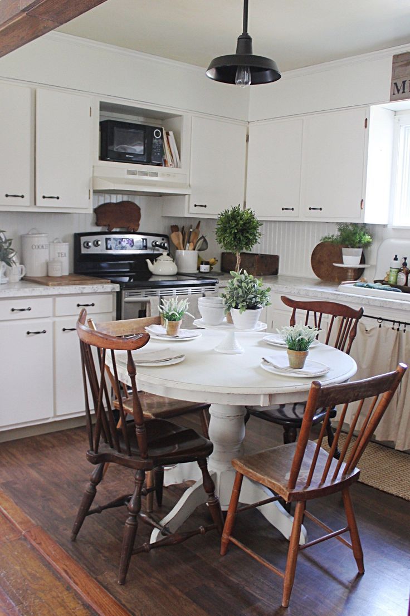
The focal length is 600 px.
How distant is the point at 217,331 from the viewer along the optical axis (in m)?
3.02

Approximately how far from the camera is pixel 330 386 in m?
1.91

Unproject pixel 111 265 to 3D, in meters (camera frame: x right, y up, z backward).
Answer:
(-0.69, 0.32, -4.42)

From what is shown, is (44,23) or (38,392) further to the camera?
(38,392)

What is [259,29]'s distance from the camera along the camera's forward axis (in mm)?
3570

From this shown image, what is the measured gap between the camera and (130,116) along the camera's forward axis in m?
4.46

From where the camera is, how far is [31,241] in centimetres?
393

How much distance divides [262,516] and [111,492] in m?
0.75

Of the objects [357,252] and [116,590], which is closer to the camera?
[116,590]

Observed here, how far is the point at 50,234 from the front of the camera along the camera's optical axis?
4.16m

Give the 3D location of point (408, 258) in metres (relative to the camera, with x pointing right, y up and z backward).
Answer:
(1.40, 0.34, -4.10)

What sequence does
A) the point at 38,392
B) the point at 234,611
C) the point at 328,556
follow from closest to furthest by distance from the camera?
the point at 234,611
the point at 328,556
the point at 38,392

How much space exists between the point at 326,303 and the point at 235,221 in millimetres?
771

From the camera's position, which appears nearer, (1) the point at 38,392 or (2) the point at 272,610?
(2) the point at 272,610

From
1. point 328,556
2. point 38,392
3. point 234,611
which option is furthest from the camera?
point 38,392

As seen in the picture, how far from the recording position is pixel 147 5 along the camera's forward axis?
3.24 meters

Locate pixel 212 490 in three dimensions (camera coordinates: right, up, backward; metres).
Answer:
(0.03, -0.76, -2.47)

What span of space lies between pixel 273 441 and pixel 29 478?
146 cm

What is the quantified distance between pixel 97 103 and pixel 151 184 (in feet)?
2.16

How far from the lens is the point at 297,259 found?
4867 mm

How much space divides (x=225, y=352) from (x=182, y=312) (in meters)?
0.30

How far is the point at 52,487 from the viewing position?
2.99 meters

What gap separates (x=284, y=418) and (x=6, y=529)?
1.33 meters
